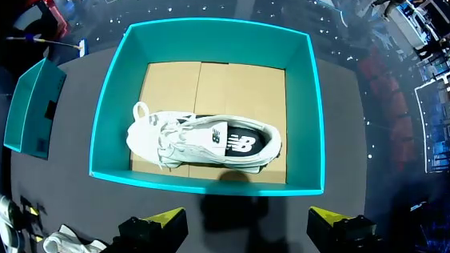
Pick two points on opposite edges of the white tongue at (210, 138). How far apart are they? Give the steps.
Real size ≈ 6.4 cm
Endpoints: (185, 138), (226, 138)
Apparent size = 226 − 185 = 41 px
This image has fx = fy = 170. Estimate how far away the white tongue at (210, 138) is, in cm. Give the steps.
Depth = focal length × real size ÷ apparent size = 170 × 6.4 ÷ 41 = 26.5 cm
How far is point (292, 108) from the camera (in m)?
0.35
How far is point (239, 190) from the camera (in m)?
0.21
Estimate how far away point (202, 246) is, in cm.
32.3
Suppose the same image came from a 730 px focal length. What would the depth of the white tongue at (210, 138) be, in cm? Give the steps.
Depth = focal length × real size ÷ apparent size = 730 × 6.4 ÷ 41 = 114.0 cm
